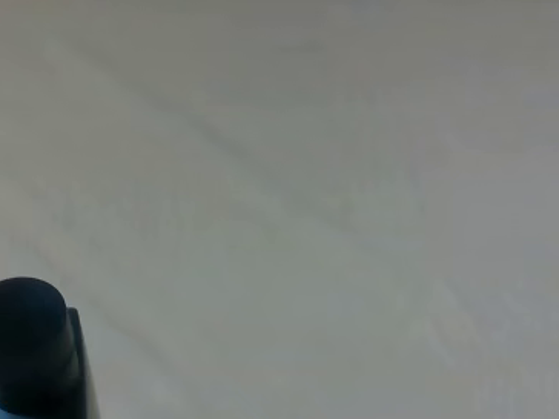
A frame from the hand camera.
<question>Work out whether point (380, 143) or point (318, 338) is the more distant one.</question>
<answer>point (380, 143)</answer>
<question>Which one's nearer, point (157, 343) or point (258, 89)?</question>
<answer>point (157, 343)</answer>
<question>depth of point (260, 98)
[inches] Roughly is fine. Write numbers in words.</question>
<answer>twenty-three inches</answer>
